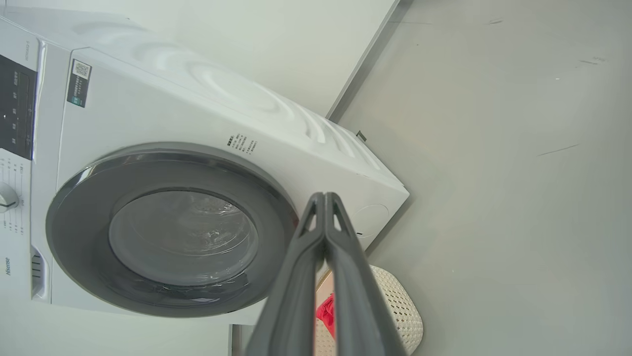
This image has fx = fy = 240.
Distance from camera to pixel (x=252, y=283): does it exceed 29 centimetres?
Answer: yes
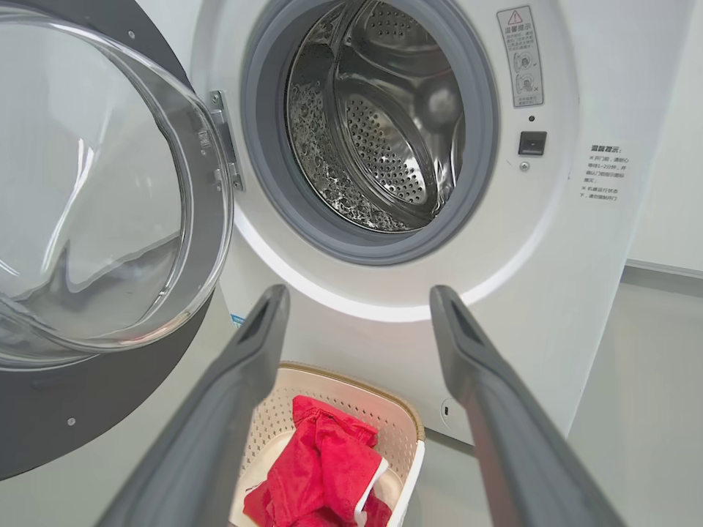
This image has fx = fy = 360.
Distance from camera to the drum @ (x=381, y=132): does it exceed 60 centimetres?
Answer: yes
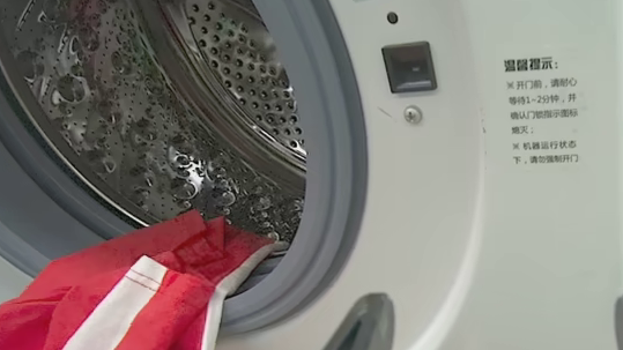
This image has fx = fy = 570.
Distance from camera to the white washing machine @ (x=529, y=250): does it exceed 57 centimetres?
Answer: no
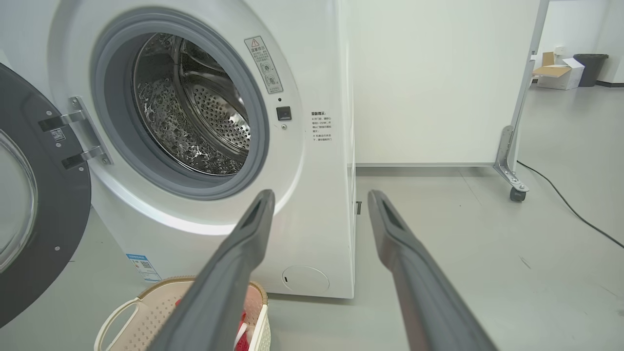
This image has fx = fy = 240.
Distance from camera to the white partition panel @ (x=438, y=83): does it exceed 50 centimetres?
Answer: yes
